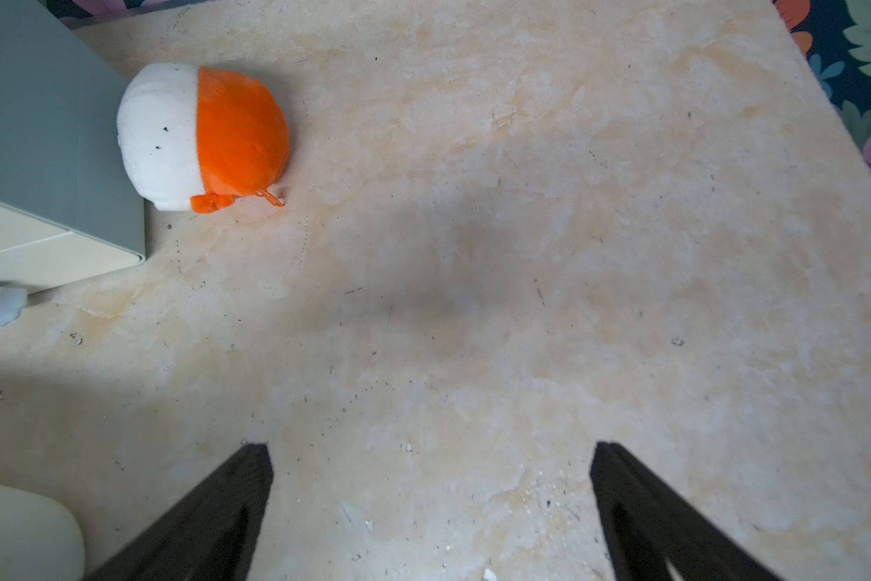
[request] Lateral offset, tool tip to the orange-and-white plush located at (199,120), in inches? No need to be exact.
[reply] 5 inches left
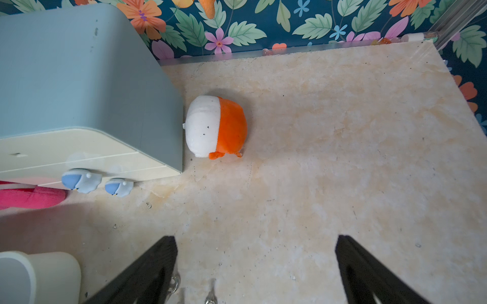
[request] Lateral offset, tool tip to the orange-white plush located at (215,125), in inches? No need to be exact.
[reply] 2 inches left
